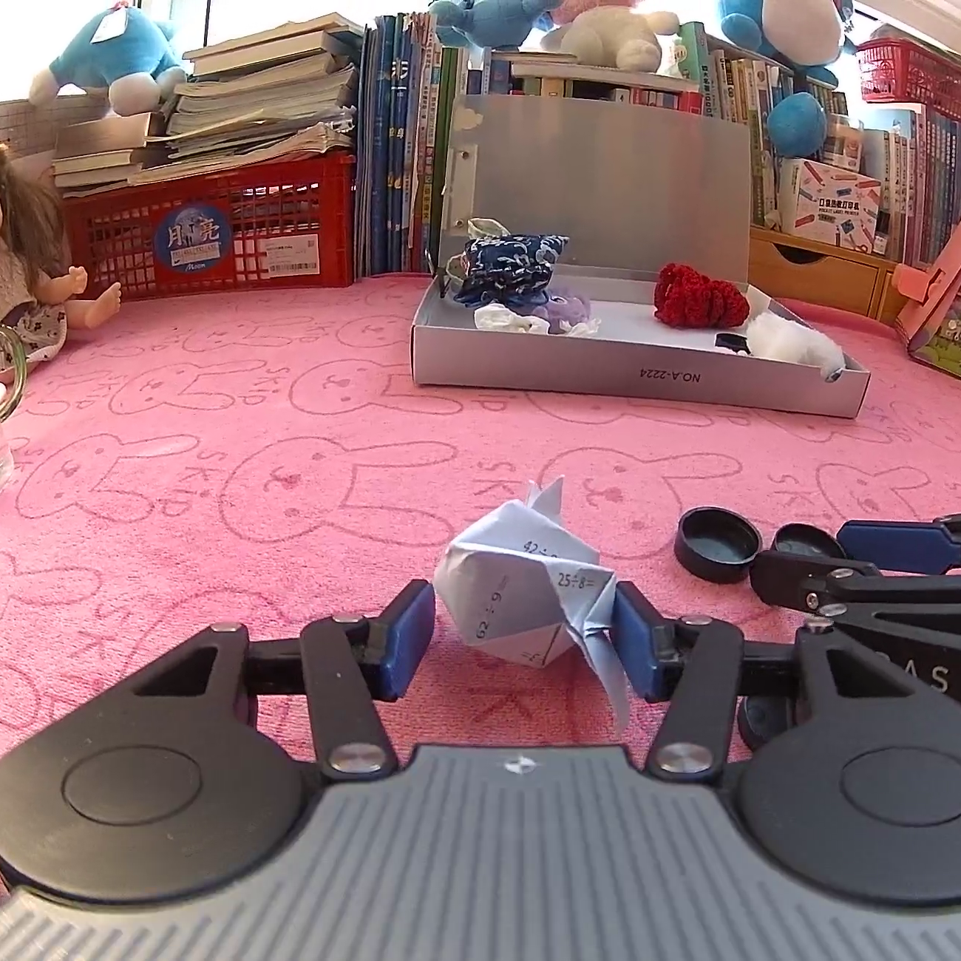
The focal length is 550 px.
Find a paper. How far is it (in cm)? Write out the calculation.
Pixel: (525, 592)
Edges: (492, 654), (615, 587)
Span in pixels = √((615 - 492)² + (654 - 587)²) = 140 px
Physical span ≈ 3.5 cm
Distance = focal length × physical span / span in pixels = 550 × 3.5 / 140 = 13.8 cm
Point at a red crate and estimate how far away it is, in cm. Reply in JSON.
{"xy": [213, 231], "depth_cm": 49.0}
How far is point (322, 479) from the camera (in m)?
0.23
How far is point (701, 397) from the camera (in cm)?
32.0
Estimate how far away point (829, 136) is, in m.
0.49
